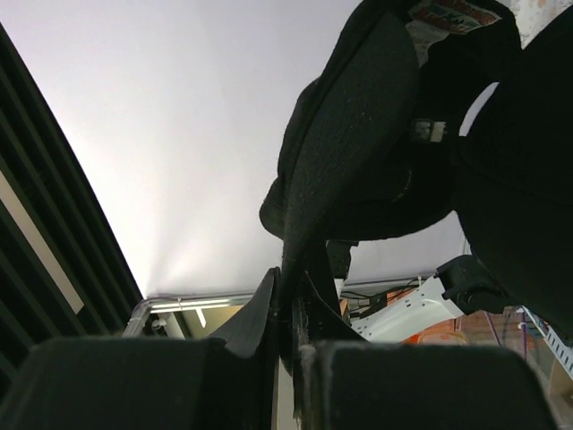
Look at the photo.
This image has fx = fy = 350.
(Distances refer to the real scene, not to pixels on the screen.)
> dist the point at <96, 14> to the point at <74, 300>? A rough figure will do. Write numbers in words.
Two hundred twenty-seven centimetres.
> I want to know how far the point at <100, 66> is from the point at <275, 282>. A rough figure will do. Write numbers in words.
Seventy-nine centimetres.
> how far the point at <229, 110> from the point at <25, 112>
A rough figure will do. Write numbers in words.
Two hundred four centimetres.
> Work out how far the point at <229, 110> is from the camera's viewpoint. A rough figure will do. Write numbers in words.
Seventy-five centimetres.
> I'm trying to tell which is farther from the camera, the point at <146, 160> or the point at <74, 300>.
The point at <74, 300>.
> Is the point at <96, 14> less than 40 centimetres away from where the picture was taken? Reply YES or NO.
NO.
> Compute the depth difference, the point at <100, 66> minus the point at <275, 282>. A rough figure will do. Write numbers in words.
Sixty centimetres.
